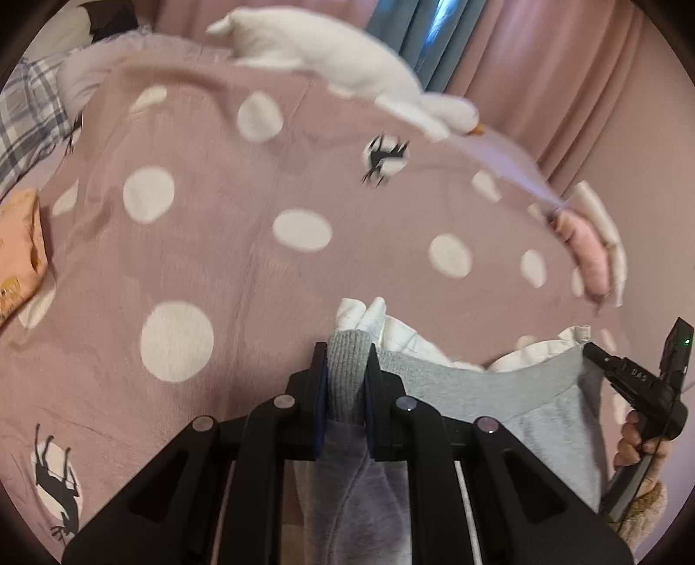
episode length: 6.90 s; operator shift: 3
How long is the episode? 6.90 s
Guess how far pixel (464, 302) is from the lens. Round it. 30 cm
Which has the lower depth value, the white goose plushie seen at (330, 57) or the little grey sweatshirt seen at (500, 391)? the little grey sweatshirt
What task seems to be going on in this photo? Two grippers are holding up a grey garment over a bed, perhaps to fold or spread it out.
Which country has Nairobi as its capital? Kenya
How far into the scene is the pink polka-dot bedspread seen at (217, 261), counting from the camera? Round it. 23 cm
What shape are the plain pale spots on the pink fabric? The plain pale spots are round.
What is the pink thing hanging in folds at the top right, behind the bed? A curtain
